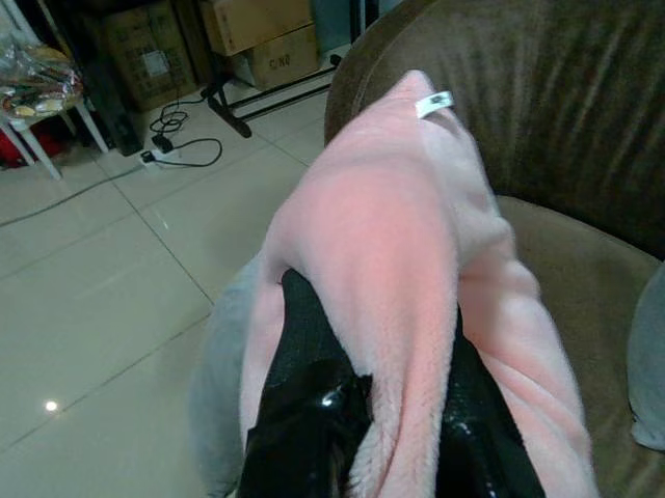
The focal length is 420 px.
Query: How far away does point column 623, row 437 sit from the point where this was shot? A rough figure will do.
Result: It's 0.43 m away.
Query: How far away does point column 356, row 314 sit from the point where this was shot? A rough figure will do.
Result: It's 0.06 m away.
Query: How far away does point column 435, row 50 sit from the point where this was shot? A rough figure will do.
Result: It's 0.62 m away.
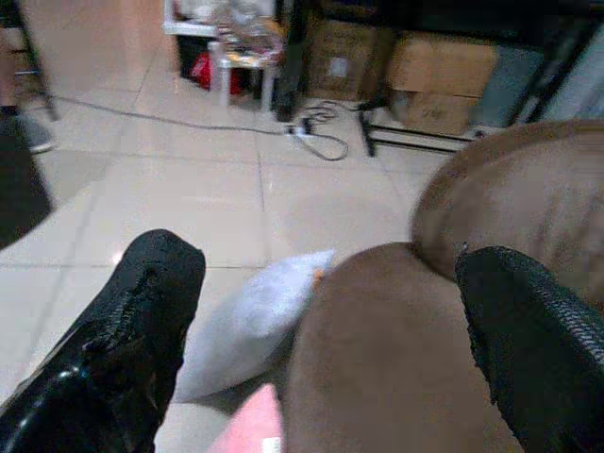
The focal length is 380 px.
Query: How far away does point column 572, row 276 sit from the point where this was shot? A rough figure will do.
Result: It's 0.63 m away.
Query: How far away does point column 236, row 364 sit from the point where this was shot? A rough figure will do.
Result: It's 0.70 m away.
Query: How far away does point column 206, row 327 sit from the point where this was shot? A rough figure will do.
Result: It's 0.82 m away.
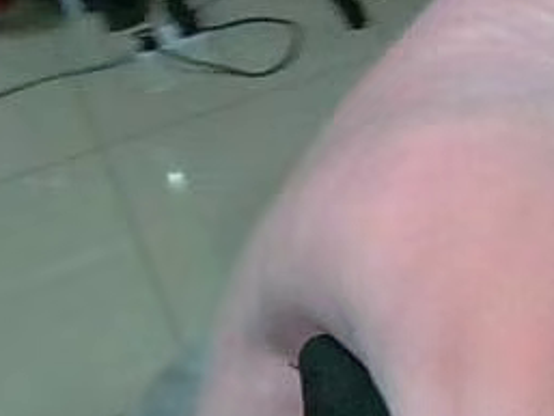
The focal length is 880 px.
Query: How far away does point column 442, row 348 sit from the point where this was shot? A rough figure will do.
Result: It's 0.06 m away.
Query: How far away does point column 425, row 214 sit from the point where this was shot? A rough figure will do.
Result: It's 0.07 m away.
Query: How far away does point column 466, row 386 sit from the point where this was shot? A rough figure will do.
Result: It's 0.06 m away.
